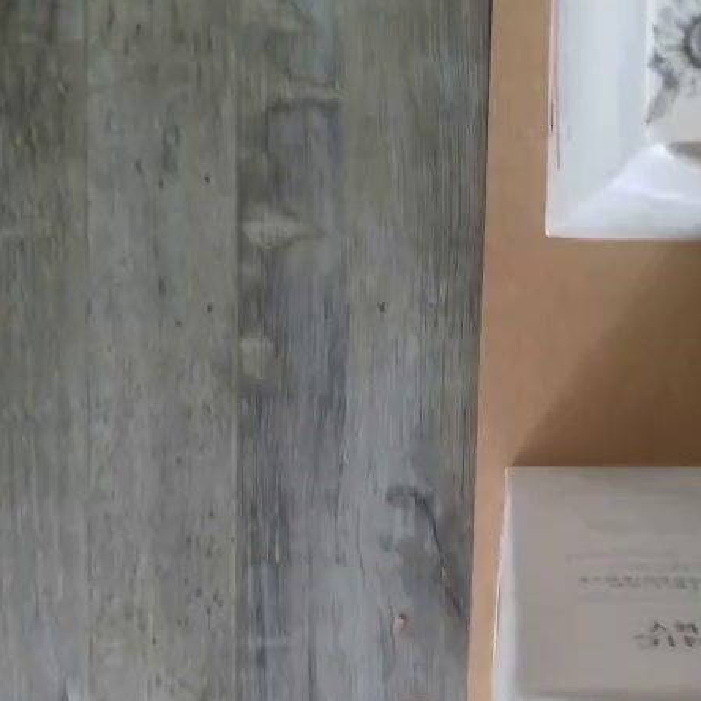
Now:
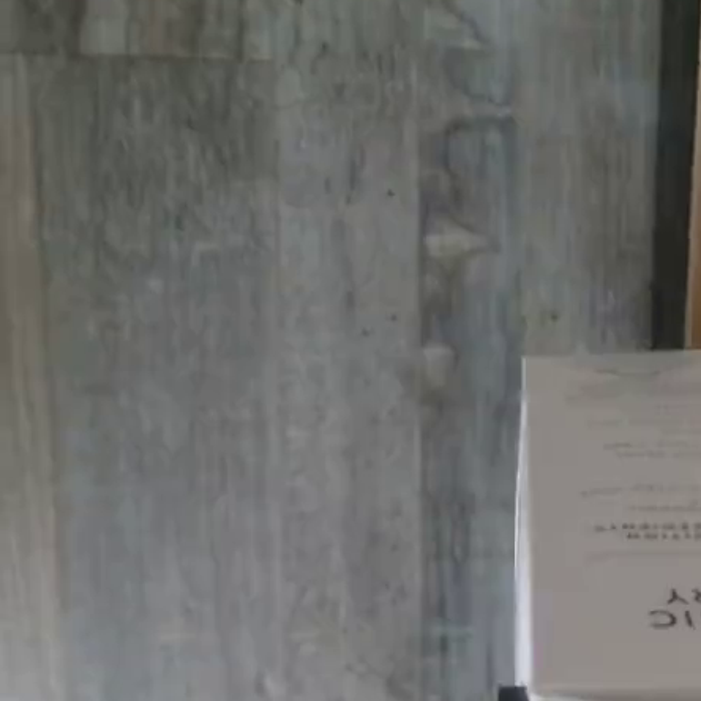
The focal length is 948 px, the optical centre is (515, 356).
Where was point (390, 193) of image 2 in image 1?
[206, 176]
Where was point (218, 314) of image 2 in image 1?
[23, 301]
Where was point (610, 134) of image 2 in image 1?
[437, 119]
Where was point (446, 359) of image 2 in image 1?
[265, 350]
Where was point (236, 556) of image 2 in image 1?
[38, 559]
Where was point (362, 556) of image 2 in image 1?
[173, 561]
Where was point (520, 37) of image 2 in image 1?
[342, 18]
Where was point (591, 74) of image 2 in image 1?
[416, 58]
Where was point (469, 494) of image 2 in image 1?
[290, 496]
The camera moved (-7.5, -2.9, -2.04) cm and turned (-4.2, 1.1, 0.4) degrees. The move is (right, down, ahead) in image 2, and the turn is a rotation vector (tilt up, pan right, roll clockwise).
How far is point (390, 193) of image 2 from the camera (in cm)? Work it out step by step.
Same point in image 1: (206, 176)
Lens distortion: small
Without the rotation = (206, 176) rotated by (4.2, -1.1, -0.4) degrees = (179, 104)
Parallax in x = 179 - 390 = -211 px
Pixels from centre = 179 - 515 = -336 px
Depth = (focal length × move right - pixels from centre × move ahead) / parallax = (948 × (-7.5) - (-336) × (-2.04)) / (-211) = (-7110 - 685.44) / (-211) = -7795.44 / (-211) = 36.9 cm
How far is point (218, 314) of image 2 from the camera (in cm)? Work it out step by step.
Same point in image 1: (23, 301)
Lens distortion: small
Without the rotation = (23, 301) rotated by (4.2, -1.1, -0.4) degrees = (-4, 233)
Parallax in x = -4 - 218 = -222 px
Pixels from centre = -4 - 515 = -519 px
Depth = (focal length × move right - pixels from centre × move ahead) / parallax = (948 × (-7.5) - (-519) × (-2.04)) / (-222) = (-7110 - 1058.76) / (-222) = -8168.76 / (-222) = 36.8 cm
